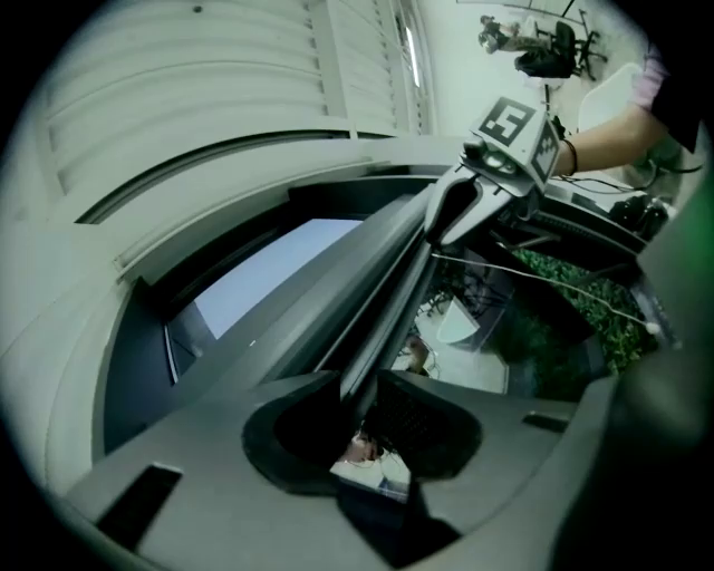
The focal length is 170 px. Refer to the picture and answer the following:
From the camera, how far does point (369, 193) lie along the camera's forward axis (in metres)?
0.594

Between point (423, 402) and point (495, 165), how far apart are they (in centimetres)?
22.9

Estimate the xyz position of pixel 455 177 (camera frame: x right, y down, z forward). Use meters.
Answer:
(0.121, -0.138, 0.180)

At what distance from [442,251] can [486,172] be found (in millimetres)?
111

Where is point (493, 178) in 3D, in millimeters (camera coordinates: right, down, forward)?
(147, -117, 140)

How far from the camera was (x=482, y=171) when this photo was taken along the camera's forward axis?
0.149 meters

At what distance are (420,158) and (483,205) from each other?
1.398 meters

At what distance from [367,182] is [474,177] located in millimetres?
499

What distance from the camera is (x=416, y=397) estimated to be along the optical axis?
0.213 ft

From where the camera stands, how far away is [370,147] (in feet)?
4.146

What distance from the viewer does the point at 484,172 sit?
0.484ft

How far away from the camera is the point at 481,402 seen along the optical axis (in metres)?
0.050

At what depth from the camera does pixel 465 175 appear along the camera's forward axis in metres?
0.168

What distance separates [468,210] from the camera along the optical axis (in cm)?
16.7

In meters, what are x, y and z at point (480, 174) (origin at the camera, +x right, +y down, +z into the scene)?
(0.140, -0.130, 0.154)

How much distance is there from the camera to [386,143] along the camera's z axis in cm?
118.4
